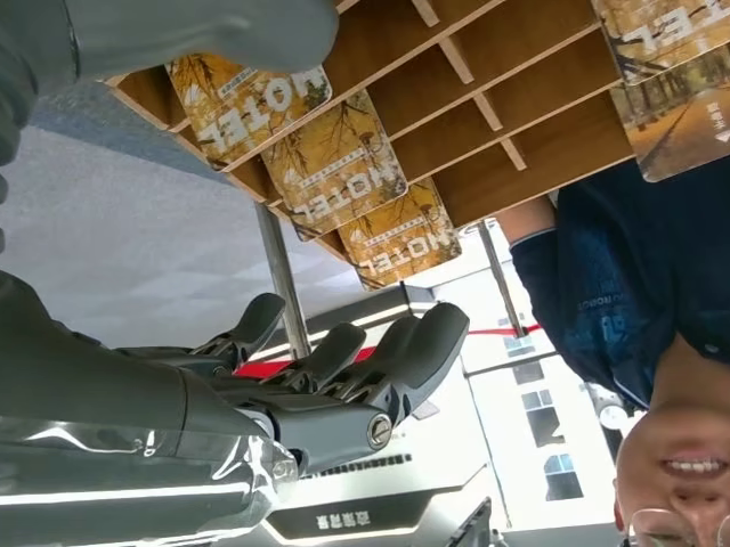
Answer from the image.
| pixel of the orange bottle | Not in view |
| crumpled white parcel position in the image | Not visible |
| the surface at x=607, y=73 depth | 16 cm |
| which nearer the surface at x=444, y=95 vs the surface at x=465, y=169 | The surface at x=444, y=95 |
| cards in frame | Yes |
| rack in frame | Yes |
